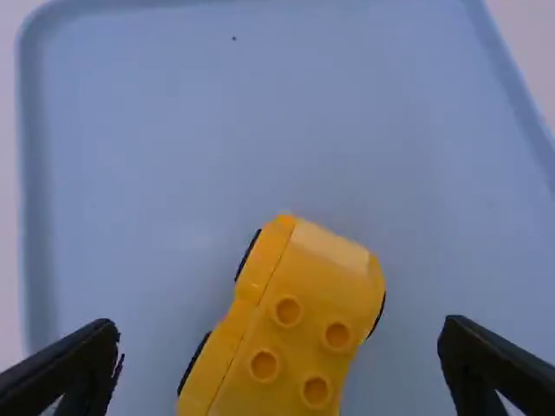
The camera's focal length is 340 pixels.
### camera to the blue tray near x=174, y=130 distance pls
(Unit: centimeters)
18 cm

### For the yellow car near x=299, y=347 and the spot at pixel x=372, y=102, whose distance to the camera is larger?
the spot at pixel x=372, y=102

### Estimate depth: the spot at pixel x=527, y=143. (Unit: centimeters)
20 cm

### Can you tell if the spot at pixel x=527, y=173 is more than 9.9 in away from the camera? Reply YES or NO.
NO

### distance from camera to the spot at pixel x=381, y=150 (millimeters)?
192 mm

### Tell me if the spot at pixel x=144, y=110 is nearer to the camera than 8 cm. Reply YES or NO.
NO

